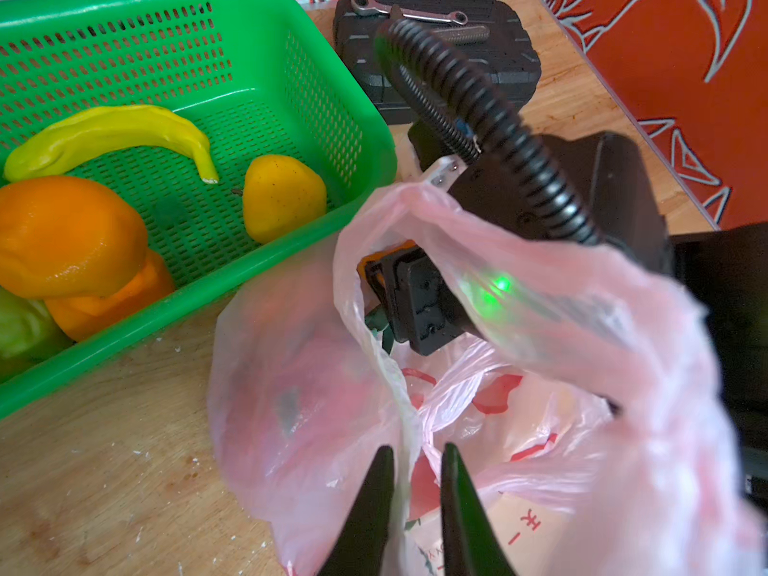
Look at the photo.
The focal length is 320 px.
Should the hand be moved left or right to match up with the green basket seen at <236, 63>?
Left for the green basket seen at <236, 63>.
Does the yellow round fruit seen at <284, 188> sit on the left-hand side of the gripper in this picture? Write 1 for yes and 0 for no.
1
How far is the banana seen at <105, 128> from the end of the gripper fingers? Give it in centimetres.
I estimate 38.5 centimetres.
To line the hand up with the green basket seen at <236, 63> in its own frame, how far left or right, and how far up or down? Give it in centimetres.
The in-plane displacement from the gripper axis to the green basket seen at <236, 63> amounts to 18.7 centimetres to the left and 12.5 centimetres up.
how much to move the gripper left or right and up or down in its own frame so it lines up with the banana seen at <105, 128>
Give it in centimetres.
The alignment correction needed for the banana seen at <105, 128> in the gripper's own frame is 27.6 centimetres to the left and 6.9 centimetres up.
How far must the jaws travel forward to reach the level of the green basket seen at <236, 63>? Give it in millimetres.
Around 348 millimetres forward.
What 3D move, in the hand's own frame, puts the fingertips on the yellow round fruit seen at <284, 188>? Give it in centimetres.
It's 10.3 centimetres to the left, 3.0 centimetres up and 20.4 centimetres forward in the gripper's frame.
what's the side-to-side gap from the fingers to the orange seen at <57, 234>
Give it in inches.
8.2 inches to the left.
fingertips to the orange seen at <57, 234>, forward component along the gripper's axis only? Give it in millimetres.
120 millimetres or so.
